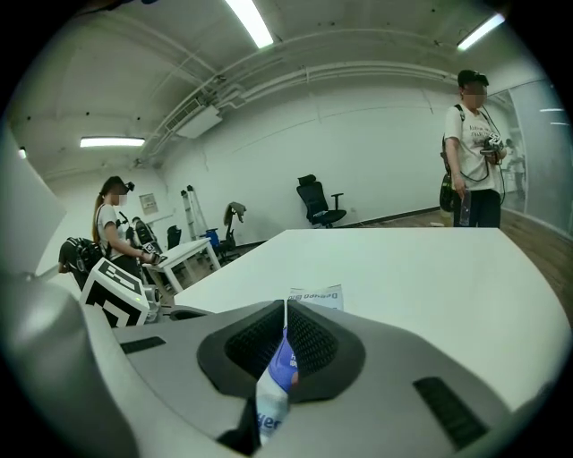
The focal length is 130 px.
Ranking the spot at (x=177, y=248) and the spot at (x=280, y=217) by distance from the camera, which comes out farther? The spot at (x=280, y=217)
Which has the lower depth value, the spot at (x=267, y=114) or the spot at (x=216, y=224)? The spot at (x=267, y=114)
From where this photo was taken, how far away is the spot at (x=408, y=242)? 1ft
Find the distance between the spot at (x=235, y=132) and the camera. 7ft
